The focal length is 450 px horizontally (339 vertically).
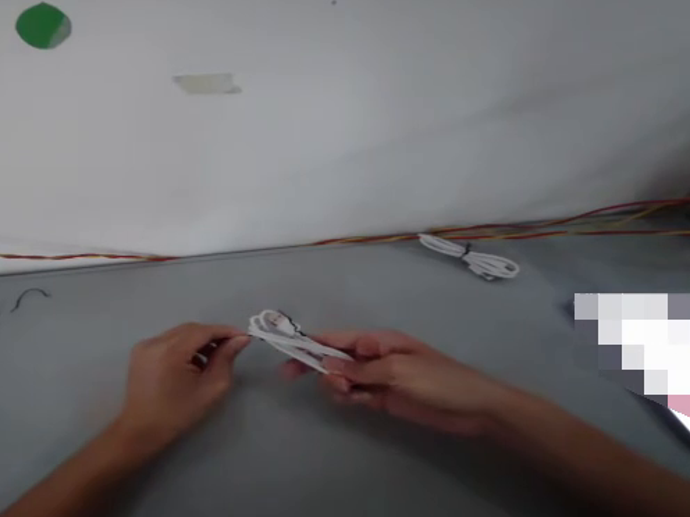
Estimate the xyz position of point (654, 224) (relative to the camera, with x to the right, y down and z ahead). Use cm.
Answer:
(32.9, -5.5, 65.3)

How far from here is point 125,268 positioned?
502mm

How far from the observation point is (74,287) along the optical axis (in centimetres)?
46.5

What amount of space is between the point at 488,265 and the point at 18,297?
530 millimetres

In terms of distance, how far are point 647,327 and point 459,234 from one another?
267 millimetres

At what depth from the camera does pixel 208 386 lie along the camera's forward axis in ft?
1.05

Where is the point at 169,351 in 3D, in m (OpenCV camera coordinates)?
(-0.127, 0.092, 0.311)

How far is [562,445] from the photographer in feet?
1.10

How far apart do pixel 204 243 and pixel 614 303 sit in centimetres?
49.3

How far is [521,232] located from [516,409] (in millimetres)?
317

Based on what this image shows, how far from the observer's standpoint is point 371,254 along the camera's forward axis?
0.56 m

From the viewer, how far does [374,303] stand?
1.649ft

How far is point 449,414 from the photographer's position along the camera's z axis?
1.099ft

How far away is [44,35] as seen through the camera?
25.6 centimetres

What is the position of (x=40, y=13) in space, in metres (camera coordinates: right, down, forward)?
(-0.203, -0.227, 0.247)

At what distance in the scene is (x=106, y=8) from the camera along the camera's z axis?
34.9cm

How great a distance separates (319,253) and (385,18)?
31.6 centimetres
